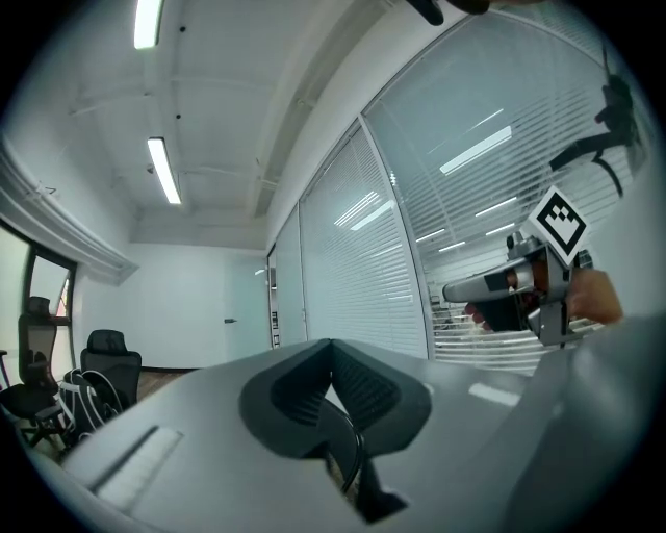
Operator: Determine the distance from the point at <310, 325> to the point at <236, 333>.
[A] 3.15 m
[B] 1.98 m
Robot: [B] 1.98 m
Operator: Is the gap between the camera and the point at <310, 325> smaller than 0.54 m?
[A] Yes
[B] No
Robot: [B] No
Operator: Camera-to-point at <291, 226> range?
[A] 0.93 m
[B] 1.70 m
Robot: [B] 1.70 m
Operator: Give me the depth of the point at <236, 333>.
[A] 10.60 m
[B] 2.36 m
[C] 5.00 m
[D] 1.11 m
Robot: [B] 2.36 m
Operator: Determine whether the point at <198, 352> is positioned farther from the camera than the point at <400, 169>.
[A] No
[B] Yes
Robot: [B] Yes
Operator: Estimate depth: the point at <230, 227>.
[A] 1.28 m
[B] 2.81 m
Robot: [B] 2.81 m
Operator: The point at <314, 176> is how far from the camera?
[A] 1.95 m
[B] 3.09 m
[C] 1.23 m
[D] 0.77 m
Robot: [C] 1.23 m
